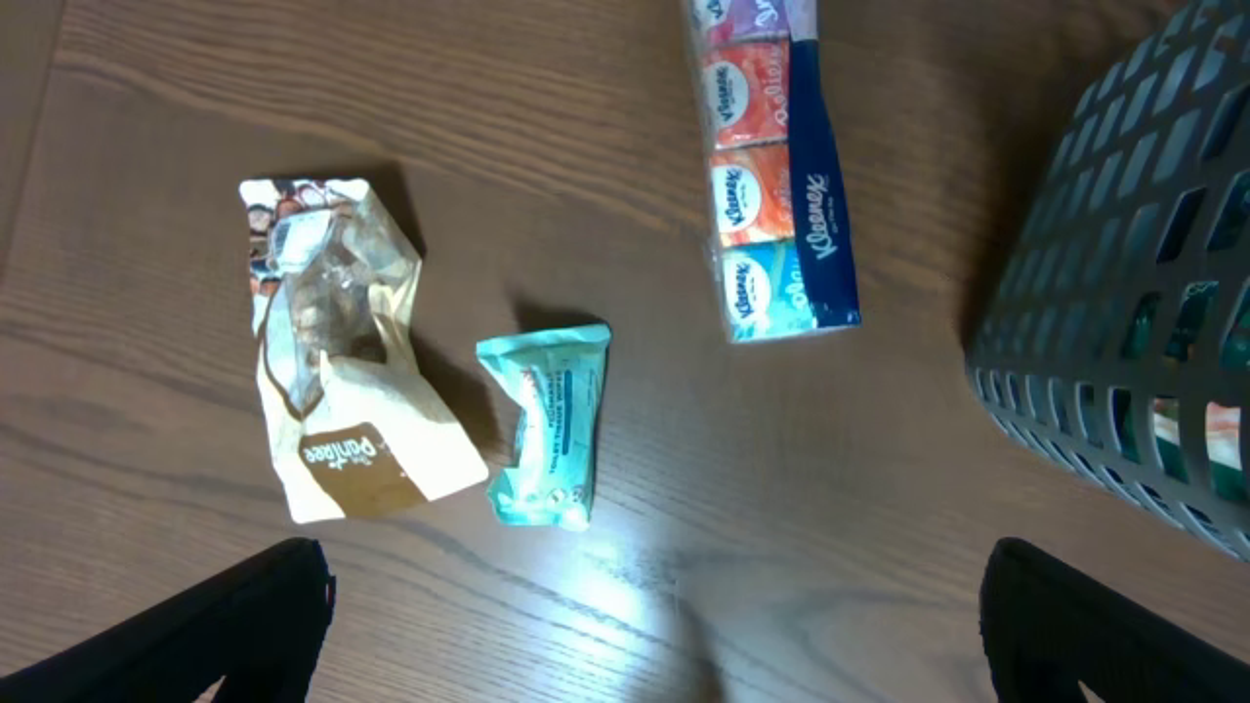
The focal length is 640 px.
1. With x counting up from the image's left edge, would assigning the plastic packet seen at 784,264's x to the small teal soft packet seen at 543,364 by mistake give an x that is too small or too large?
too large
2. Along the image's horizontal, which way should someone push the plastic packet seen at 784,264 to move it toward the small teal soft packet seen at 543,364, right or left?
left
